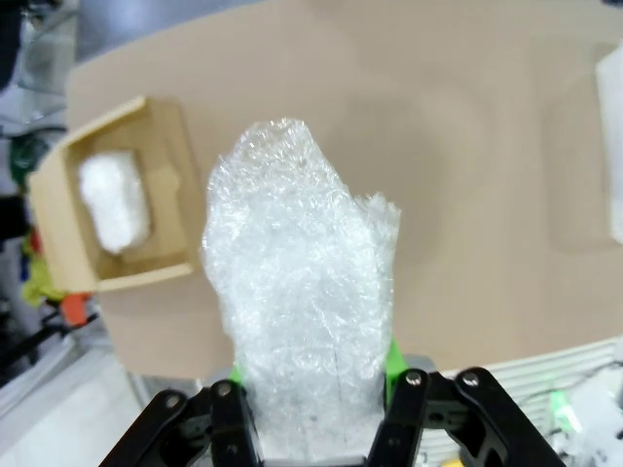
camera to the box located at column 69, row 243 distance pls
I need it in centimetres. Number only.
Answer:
47.2
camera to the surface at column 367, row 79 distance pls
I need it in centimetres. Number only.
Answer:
44.0
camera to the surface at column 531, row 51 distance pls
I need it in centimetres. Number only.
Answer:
39.5
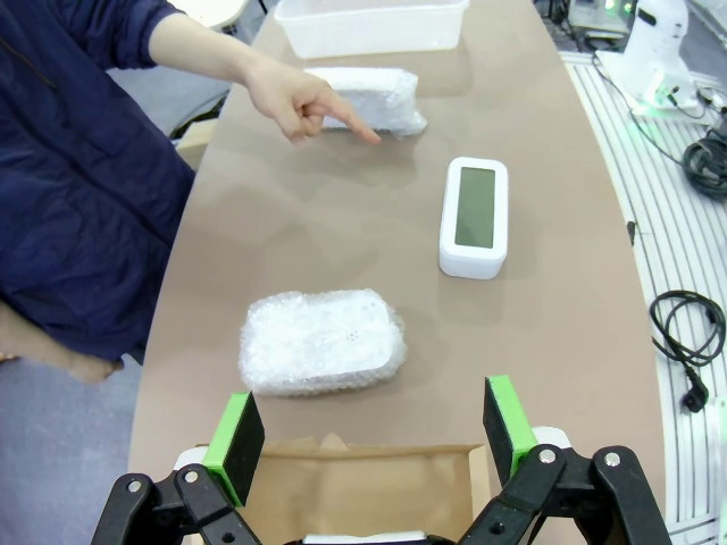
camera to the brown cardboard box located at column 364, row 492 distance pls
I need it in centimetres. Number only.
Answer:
36.0
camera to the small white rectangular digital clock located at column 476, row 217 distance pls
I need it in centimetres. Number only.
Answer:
42.8
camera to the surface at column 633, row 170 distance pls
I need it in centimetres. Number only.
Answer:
64.2
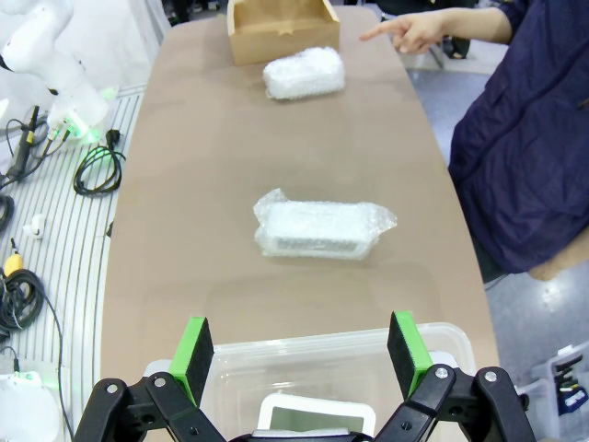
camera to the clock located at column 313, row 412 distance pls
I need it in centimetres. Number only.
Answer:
35.3
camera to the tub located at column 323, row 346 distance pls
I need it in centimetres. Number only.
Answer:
34.7
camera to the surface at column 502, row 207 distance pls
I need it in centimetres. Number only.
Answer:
52.6
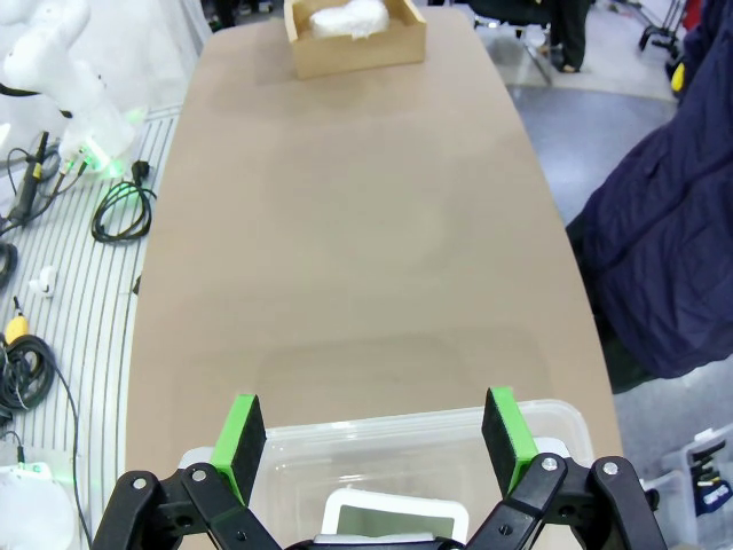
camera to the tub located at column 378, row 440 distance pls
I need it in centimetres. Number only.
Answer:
35.7
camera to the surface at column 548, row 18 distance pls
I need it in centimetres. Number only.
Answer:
170.5
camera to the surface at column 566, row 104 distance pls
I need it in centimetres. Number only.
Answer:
195.7
